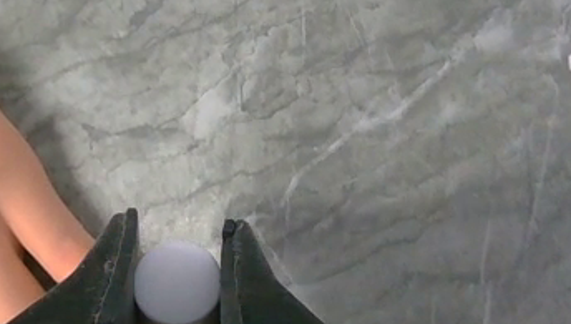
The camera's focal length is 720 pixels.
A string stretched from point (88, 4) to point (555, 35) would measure 0.12 meters.
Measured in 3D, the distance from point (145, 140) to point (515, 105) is 0.09 meters.
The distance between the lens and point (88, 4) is 0.19 meters.
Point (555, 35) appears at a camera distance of 0.17 meters.
